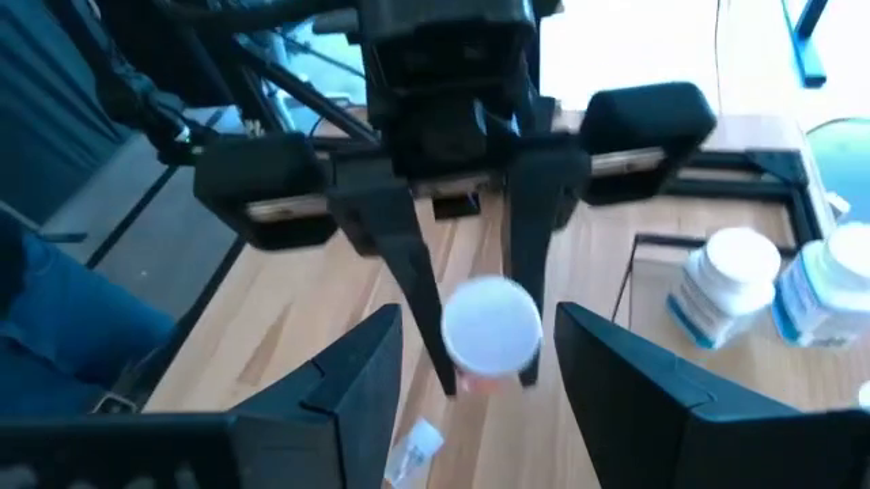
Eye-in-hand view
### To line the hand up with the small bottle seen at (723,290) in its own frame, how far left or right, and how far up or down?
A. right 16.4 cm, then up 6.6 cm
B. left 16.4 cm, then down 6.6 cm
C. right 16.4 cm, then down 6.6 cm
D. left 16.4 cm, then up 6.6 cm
C. right 16.4 cm, then down 6.6 cm

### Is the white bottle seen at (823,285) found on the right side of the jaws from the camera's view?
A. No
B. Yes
B. Yes

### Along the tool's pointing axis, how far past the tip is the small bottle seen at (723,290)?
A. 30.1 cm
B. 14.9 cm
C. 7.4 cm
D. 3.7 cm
B. 14.9 cm

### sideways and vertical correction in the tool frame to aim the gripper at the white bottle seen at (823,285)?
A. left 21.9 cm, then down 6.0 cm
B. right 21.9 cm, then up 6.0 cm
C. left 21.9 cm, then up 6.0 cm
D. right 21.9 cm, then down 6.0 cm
D. right 21.9 cm, then down 6.0 cm

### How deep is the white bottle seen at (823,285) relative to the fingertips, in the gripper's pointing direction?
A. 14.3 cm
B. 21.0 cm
A. 14.3 cm

